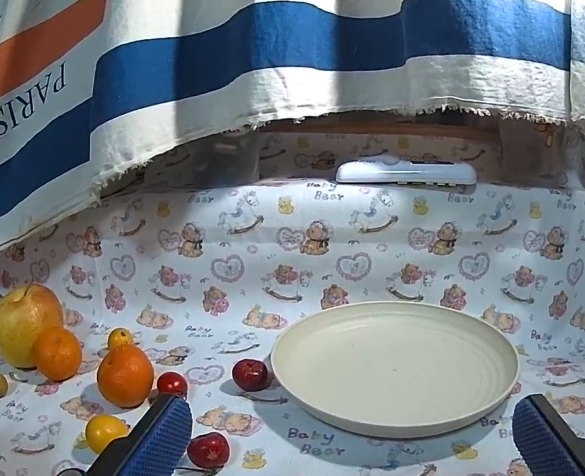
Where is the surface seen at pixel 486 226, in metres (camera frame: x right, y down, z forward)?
(0.199, -0.015, 0.366)

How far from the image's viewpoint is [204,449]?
0.199 m

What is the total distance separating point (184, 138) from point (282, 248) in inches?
5.81

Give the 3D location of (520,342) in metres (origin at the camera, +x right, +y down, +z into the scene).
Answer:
(0.249, 0.112, 0.363)

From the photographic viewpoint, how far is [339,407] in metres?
0.250

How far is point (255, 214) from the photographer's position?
0.387 meters

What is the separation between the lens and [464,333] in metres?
0.322

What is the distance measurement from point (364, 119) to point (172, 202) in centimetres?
27.5

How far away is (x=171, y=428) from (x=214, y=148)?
35.2 cm

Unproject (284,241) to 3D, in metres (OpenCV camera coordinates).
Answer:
(-0.008, 0.003, 0.392)

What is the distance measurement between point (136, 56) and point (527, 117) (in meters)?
0.347

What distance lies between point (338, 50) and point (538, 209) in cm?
27.3

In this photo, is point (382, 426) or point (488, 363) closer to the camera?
point (382, 426)

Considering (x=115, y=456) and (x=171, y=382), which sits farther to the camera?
(x=171, y=382)

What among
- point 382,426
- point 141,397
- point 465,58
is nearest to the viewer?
point 382,426

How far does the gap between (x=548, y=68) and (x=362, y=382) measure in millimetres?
322

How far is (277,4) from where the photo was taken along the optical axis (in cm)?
29.5

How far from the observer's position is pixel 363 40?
388 millimetres

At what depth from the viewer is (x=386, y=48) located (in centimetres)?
38.3

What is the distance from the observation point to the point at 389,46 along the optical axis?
380 mm

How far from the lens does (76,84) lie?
0.349 meters

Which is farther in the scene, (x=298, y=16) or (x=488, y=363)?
(x=298, y=16)

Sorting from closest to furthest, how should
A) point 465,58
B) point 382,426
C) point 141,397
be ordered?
point 382,426, point 141,397, point 465,58
